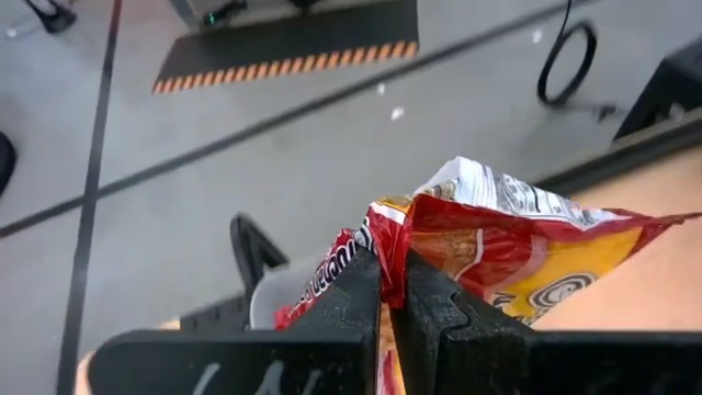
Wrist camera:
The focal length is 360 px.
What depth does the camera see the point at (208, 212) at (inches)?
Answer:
58.0 in
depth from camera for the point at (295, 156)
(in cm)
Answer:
151.6 cm
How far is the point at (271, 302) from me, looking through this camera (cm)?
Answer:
22.6 cm
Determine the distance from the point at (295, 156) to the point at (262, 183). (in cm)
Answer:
18.0 cm
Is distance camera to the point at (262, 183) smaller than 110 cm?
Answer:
no
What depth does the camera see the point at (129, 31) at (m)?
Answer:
2.416 m
